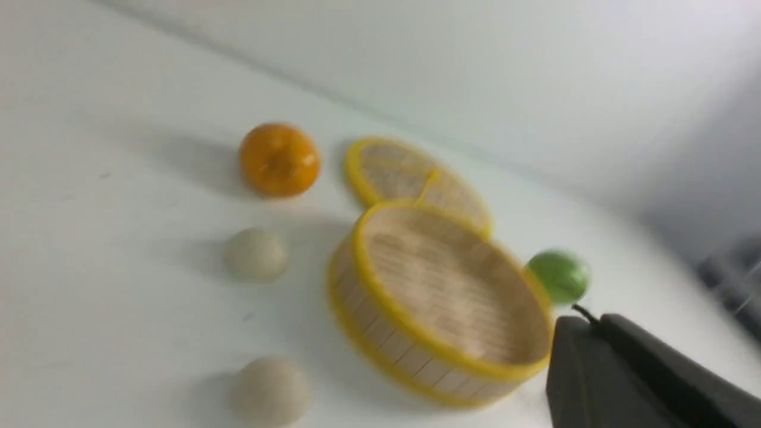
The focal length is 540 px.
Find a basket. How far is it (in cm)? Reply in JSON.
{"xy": [416, 333], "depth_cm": 40.5}
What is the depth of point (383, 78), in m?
0.82
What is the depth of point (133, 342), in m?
0.37
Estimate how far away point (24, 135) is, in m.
0.44
